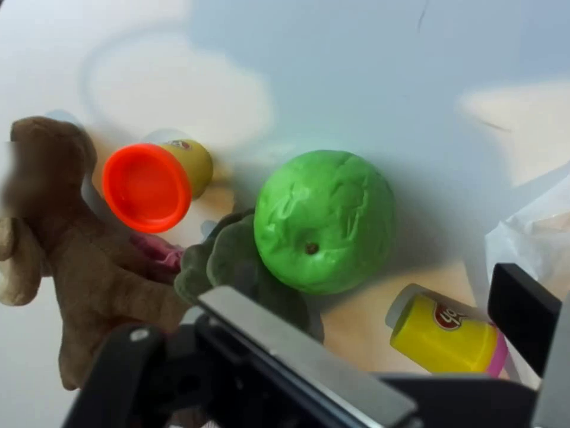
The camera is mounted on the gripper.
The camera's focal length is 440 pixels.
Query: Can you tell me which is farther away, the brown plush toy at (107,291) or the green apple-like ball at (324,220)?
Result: brown plush toy
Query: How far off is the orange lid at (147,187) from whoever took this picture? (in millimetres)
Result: 251
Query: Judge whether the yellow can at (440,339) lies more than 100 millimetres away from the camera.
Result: yes
